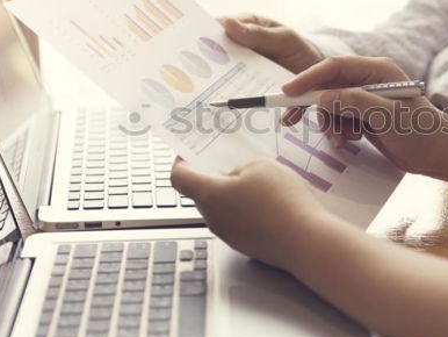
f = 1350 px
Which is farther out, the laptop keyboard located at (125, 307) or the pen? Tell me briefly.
That's the pen.

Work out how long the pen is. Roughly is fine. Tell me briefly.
I make the pen about 15 cm.

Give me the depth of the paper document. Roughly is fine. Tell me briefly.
Looks like 92 cm.

